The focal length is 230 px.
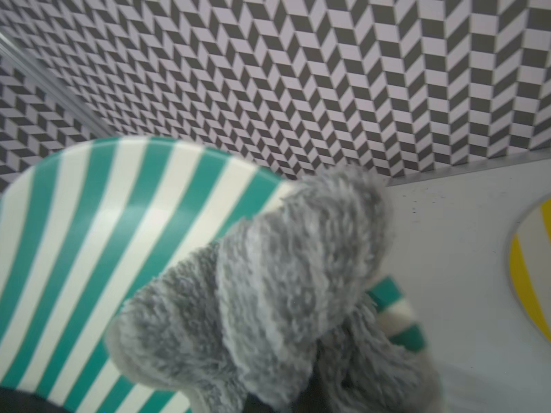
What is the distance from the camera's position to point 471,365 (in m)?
0.259

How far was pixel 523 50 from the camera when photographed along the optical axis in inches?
11.19

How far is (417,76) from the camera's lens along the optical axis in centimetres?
33.0

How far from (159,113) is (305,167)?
34.1 centimetres

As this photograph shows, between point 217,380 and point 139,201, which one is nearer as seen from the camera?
point 217,380

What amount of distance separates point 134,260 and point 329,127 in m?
0.379

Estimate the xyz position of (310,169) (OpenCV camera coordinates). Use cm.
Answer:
(7.4, -7.3, 50.4)

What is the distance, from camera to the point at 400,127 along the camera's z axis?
387 mm

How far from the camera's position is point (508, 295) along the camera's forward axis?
0.281m

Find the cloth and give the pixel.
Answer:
[283, 286]

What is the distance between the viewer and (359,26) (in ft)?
0.990

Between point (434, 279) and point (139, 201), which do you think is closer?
point (139, 201)

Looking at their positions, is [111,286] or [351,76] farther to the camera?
[351,76]

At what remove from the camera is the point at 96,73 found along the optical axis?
45.9cm

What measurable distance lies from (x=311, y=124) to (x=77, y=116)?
55.3cm

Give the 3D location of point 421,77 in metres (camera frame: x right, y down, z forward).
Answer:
(0.196, -0.163, 0.329)

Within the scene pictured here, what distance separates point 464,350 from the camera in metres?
0.268

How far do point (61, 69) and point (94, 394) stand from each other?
0.622 metres

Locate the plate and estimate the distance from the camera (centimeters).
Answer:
(86,251), 11.5 centimeters
